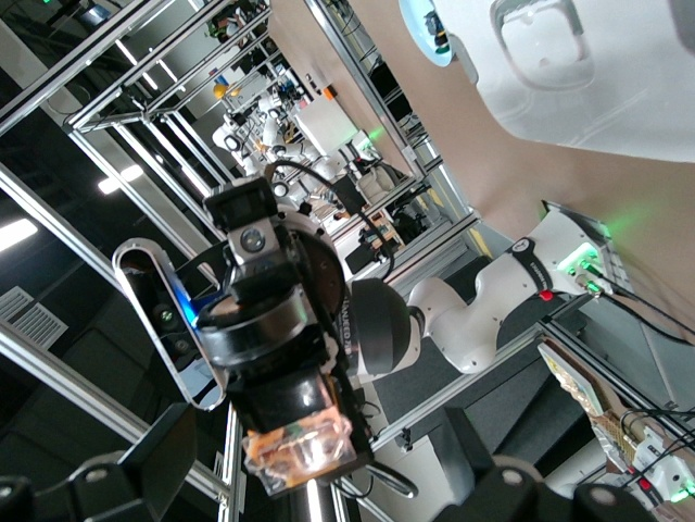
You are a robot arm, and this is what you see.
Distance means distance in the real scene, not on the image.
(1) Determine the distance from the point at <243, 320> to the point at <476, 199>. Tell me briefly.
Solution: Somewhere around 1.4 meters.
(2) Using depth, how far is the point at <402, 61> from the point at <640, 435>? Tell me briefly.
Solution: About 1.5 meters.
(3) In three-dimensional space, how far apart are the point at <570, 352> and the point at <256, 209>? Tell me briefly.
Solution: Looks like 1.9 meters.
